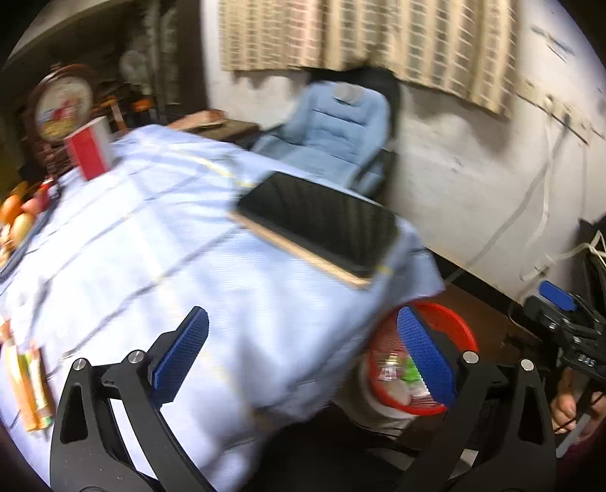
How far into the scene is the spot at pixel (148, 341), counting from the camera? Use cm. -> Roughly 14.9 cm from the viewpoint.
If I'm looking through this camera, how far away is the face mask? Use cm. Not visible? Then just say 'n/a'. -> n/a
Under 360 cm from the camera, the spot at pixel (206, 104)? Return a boolean. -> true
Can you see a dark tablet? Return a boolean. -> true
Check whether the camera can see a pale blue cloth. Return a boolean. -> true
